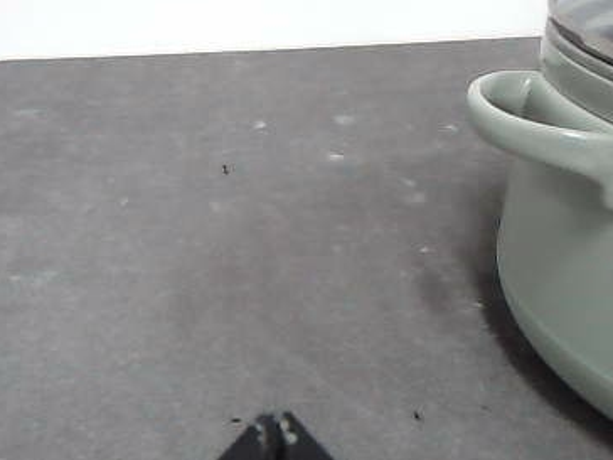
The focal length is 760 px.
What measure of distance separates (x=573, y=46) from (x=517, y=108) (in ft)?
0.11

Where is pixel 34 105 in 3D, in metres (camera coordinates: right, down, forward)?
(-0.229, -0.105, 0.645)

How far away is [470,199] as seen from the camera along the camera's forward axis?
48.5 centimetres

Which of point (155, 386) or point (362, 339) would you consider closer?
point (155, 386)

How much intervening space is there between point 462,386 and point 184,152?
30.2cm

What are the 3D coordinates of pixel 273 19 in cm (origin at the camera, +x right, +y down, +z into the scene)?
(-3.3, -20.8, 77.5)

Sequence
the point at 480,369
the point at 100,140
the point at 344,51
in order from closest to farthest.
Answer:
the point at 480,369
the point at 100,140
the point at 344,51

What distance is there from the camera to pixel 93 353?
345mm

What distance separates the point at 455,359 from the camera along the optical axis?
342 mm

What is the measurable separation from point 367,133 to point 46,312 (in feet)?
0.96

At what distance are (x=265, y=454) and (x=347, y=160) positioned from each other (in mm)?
440

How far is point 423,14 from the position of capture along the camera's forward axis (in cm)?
79.6

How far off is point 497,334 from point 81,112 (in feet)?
1.34

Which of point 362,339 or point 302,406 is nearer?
point 302,406

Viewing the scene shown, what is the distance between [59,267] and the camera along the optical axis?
1.353ft

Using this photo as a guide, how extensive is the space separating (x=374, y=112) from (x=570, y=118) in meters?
0.36

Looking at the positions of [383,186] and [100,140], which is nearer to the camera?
[383,186]

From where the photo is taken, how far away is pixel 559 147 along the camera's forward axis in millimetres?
247

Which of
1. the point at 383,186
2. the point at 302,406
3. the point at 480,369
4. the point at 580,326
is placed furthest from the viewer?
the point at 383,186

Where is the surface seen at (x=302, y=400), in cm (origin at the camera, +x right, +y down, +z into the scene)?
(-0.2, 7.2, 31.8)

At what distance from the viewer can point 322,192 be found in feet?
1.62

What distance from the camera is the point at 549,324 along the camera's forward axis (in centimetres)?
30.2

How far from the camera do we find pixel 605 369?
10.91 inches
